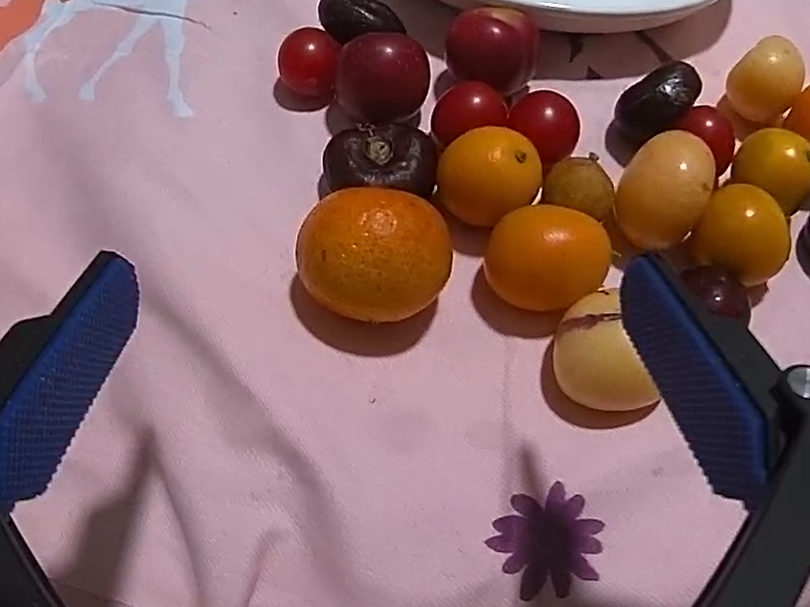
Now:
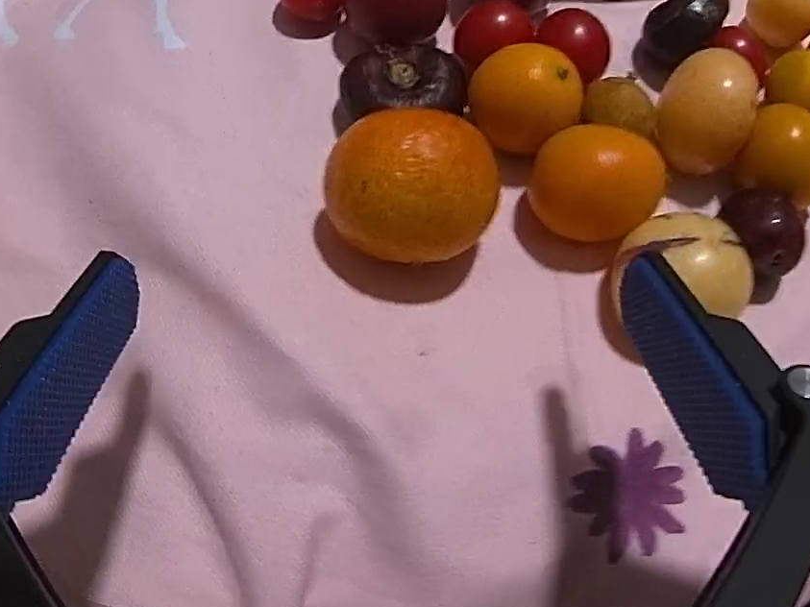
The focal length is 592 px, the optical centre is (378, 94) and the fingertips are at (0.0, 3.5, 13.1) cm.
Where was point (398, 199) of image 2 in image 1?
[352, 268]
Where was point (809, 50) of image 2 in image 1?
[780, 127]
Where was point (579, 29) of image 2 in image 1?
[549, 111]
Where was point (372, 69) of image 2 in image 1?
[352, 146]
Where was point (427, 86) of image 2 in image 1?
[399, 164]
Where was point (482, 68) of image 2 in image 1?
[450, 148]
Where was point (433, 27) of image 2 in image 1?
[416, 104]
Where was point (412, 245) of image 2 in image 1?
[366, 307]
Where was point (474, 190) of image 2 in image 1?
[422, 263]
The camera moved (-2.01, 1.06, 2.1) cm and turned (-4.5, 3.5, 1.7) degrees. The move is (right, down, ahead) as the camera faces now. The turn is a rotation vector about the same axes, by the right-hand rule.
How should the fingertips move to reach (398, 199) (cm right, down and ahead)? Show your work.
Same point in image 1: (352, 268)
Lens distortion: small
Corrected for the turn = (352, 268) rotated by (4.5, -3.5, -1.7) degrees = (321, 220)
Shift in x = 321 - 398 = -77 px
Pixels from centre = 321 - 378 = -57 px
Depth = (focal length × move right - pixels from centre × move ahead) / shift = (592 × (-2.01) - (-57) × 2.1) / (-77) = (-1189.92 - (-119.7)) / (-77) = -1070.22 / (-77) = 13.9 cm
Right of the camera = (x - centre x) × depth / focal length = (398 - 378) × 13.9 / 592 = 0.5 cm
Down from the camera = (y - centre y) × depth / focal length = (199 - 94) × 13.9 / 592 = 2.5 cm
Offset = (right, down, depth) - fingertips = (0.5, 2.5, 13.9) - (0.0, 3.5, 13.1) = (0.5, -1.0, 0.8) cm
Between the fingers? maybe
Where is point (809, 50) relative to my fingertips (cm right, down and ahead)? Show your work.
Same point in image 1: (780, 127)
Lens distortion: too large to triangulate
Estimated depth ≈ 18.3 cm
Right of the camera ≈ 16.6 cm
Down from the camera ≈ -1.7 cm
Offset = (right, down, depth) - fingertips = (16.6, -1.7, 18.3) - (0.0, 3.5, 13.1) = (16.6, -5.2, 5.2) cm
Between the fingers? no
